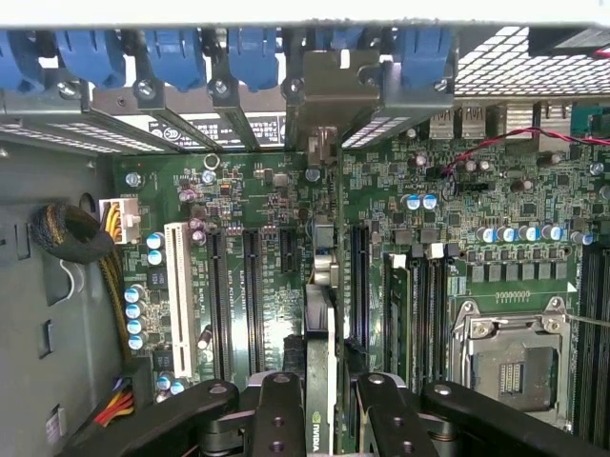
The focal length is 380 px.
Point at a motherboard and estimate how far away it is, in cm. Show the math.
Position in the image: (458, 288)
Endpoints: (123, 254), (581, 287)
Size in pixels = sqrt((581 - 123)^2 + (287 - 254)^2) = 459 px
Real size: about 27.6 cm
Depth = focal length * real size / size in pixels = 380 * 27.6 / 459 = 22.8 cm
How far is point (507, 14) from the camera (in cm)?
6.4
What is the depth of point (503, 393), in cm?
23.2
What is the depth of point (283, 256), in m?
0.215
